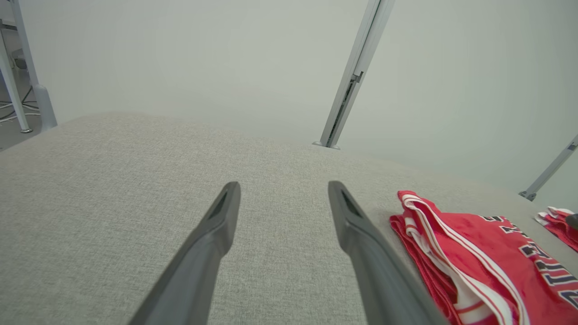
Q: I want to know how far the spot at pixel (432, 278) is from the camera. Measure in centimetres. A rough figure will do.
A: I'd say 22 centimetres.
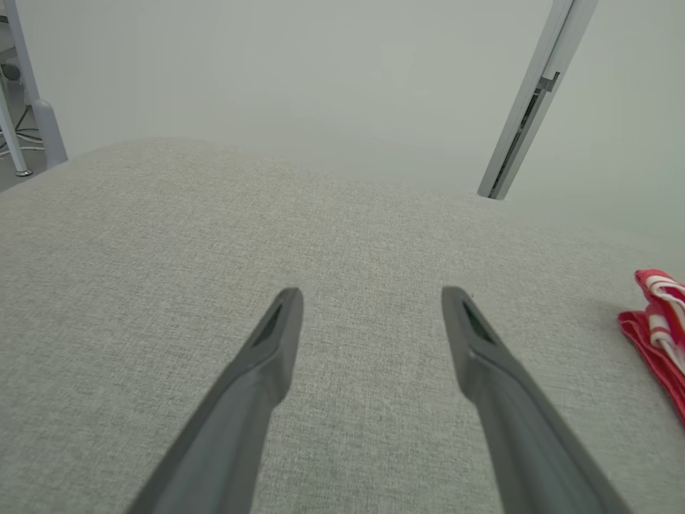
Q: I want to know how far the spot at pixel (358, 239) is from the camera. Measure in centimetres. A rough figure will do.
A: I'd say 29 centimetres.
